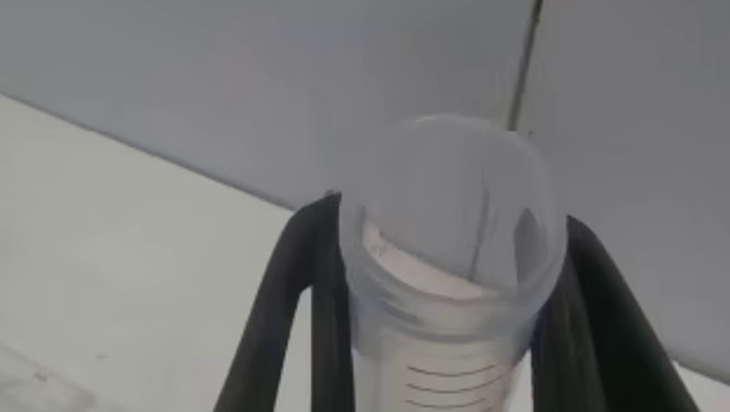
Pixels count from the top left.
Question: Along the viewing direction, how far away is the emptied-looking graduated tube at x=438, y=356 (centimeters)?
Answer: The emptied-looking graduated tube at x=438, y=356 has a depth from the camera of 10.9 centimeters.

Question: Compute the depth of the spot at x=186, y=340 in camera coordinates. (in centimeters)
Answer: The spot at x=186, y=340 sits 40.0 centimeters from the camera.

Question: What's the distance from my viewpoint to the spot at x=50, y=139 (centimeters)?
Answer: The distance between the lens and the spot at x=50, y=139 is 50.2 centimeters.

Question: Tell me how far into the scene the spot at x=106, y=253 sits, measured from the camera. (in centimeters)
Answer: In camera coordinates, the spot at x=106, y=253 has a depth of 44.0 centimeters.

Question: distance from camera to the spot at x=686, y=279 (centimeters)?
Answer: Along the camera's viewing axis, the spot at x=686, y=279 is 35.9 centimeters out.

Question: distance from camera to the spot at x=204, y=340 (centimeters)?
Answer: The spot at x=204, y=340 lies at roughly 40.1 centimeters from the camera.

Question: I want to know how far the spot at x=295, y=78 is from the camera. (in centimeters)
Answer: The range from the camera to the spot at x=295, y=78 is 39.2 centimeters.

